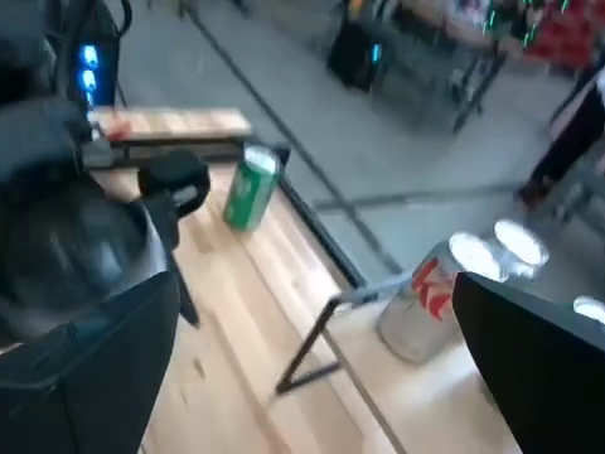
Give me the direct distance from the surface at [277, 346] to the surface at [195, 399]. It's about 4.9 inches.
In this picture, how far from the camera is the surface at [195, 399]? Close to 17.5 inches.
Give me the range from the camera to the surface at [235, 191]. Somewhere near 24.2 inches.
Let me know the depth of the surface at [277, 346]. Maybe 20.8 inches.
Find the depth of the surface at [334, 246]. That's 27.2 inches.
Work out whether the surface at [477, 101] or the surface at [81, 163] is the more distant one. The surface at [477, 101], it's more distant.
